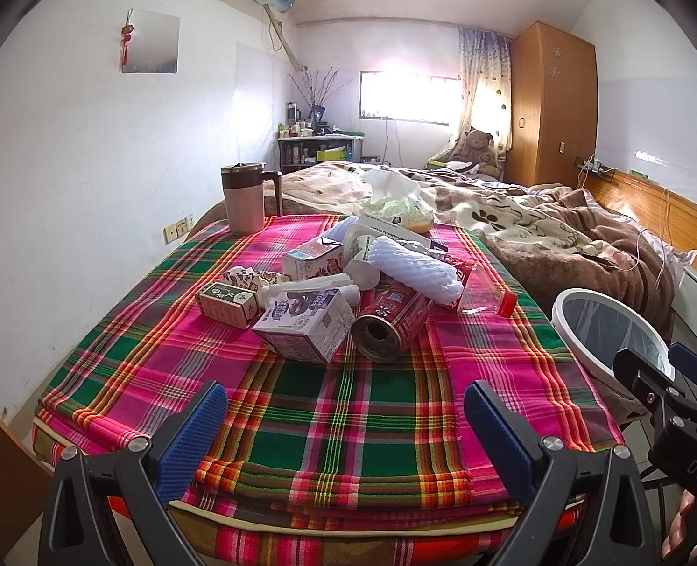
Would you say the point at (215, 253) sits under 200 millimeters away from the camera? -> No
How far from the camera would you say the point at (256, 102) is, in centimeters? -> Around 184.0 centimeters.
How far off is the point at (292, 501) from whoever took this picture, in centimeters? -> That's 12.5 centimeters.
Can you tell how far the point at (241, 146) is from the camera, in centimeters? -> 180.7 centimeters or so.
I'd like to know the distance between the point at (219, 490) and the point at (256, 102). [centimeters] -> They're about 238.6 centimeters apart.
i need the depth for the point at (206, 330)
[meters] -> Looks like 0.275 meters.
